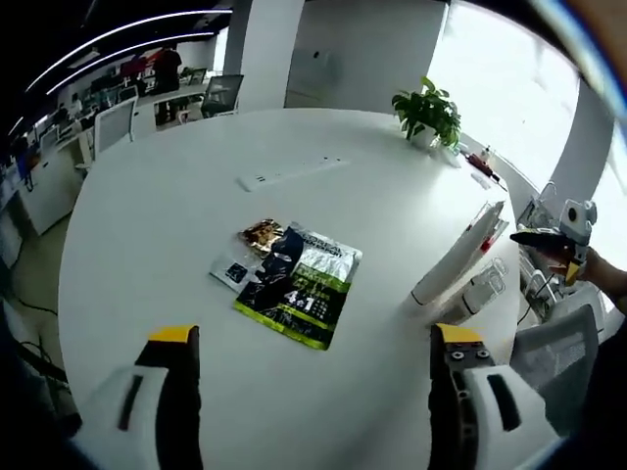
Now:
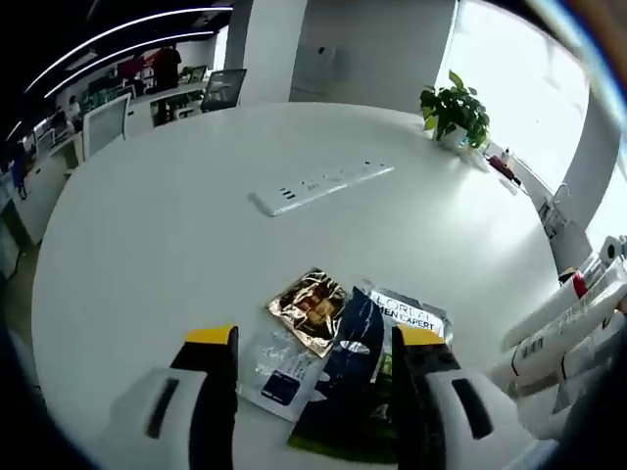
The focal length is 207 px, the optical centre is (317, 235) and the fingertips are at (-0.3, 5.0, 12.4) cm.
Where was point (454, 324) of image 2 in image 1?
[363, 260]
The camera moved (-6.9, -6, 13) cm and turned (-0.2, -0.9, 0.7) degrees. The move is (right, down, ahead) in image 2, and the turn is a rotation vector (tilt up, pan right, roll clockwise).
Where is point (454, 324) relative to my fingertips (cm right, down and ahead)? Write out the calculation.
Match in image 1: (363, 260)
Lens distortion: too large to triangulate
Estimated depth ~ 16.8 cm
Right of the camera ~ 14.4 cm
Down from the camera ~ 9.4 cm
Offset = (right, down, depth) - fingertips = (14.4, 9.4, 16.8) - (-0.3, 5.0, 12.4) = (14.7, 4.4, 4.4) cm
Would closing now pinch that exact spot? no
